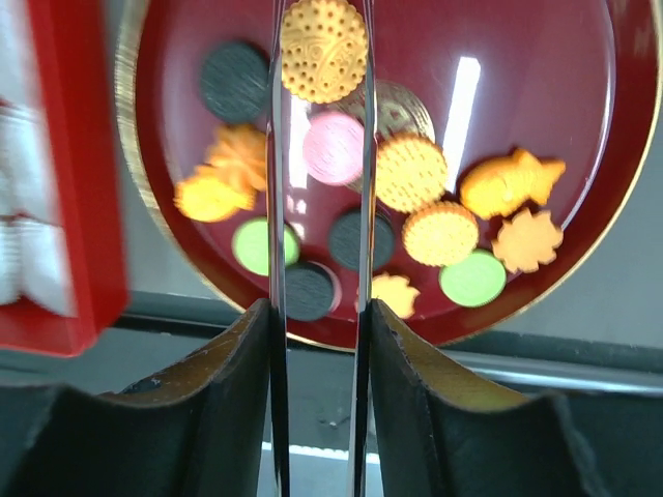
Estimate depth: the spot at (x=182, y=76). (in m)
0.250 metres.

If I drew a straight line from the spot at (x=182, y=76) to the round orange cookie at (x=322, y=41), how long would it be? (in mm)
110 millimetres.

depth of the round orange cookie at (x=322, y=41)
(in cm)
18.5 centimetres.

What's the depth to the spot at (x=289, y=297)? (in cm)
29.3 centimetres.

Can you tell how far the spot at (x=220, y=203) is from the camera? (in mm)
267 millimetres.

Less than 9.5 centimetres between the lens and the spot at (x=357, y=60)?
Nope.

